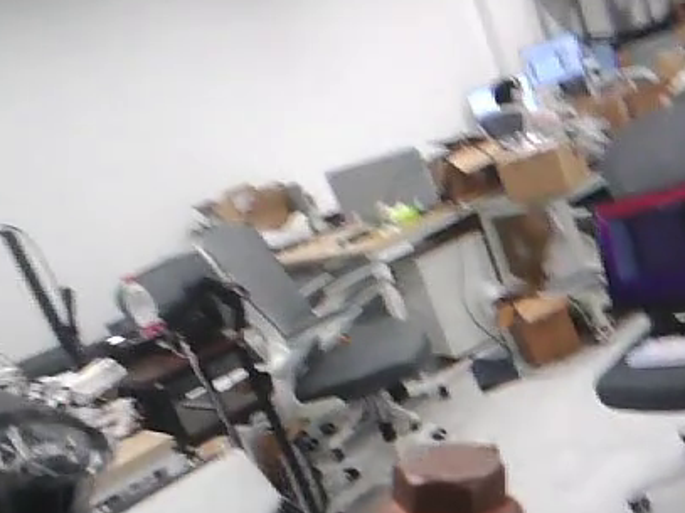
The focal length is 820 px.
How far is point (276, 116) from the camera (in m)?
4.785
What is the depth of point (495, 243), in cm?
398.5
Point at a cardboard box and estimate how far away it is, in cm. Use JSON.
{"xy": [537, 322], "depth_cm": 359.3}
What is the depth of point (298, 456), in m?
2.499
